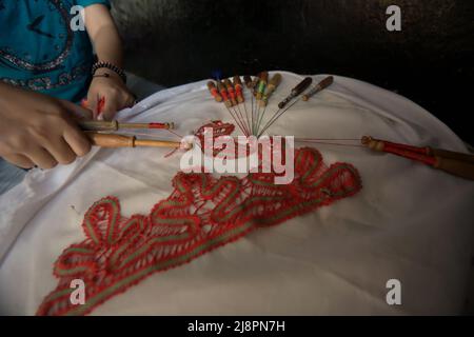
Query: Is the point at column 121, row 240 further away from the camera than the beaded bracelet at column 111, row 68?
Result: No
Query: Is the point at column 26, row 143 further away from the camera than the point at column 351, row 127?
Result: No
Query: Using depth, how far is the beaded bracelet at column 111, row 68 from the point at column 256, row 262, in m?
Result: 0.465 m
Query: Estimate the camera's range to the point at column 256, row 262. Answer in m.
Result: 0.463 m
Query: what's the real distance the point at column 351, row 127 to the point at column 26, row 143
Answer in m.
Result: 0.429 m
